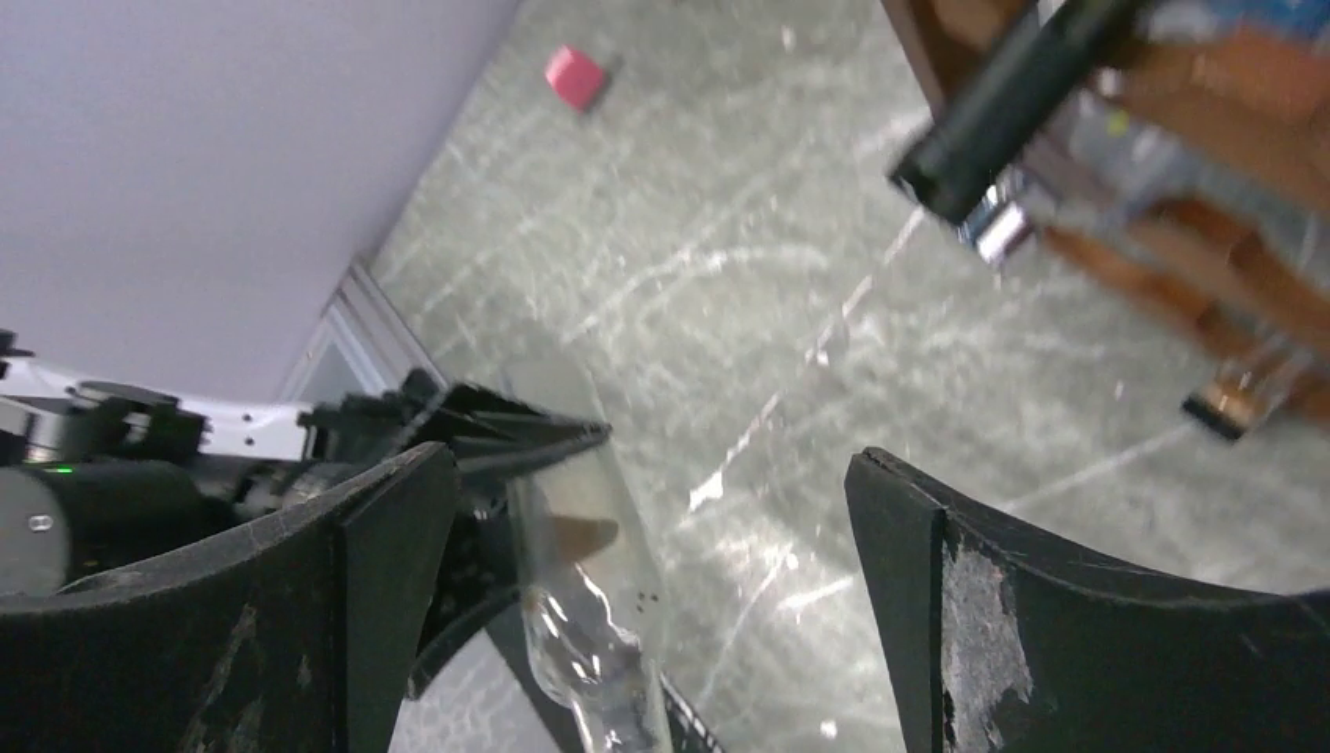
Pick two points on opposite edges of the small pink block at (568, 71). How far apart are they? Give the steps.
Physical span ~ 4.8 cm
Edge pixels: (551, 58), (595, 93)
Span in the image = sqrt((595 - 551)**2 + (93 - 58)**2) = 56 px
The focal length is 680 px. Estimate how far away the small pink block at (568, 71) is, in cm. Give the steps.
Distance = focal length * physical span / span in the image = 680 * 4.8 / 56 = 58.3 cm
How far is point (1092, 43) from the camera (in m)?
0.178
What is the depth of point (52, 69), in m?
0.532
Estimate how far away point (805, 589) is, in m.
0.460
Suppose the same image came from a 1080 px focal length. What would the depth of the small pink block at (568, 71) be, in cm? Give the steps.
Distance = focal length * physical span / span in the image = 1080 * 4.8 / 56 = 92.6 cm
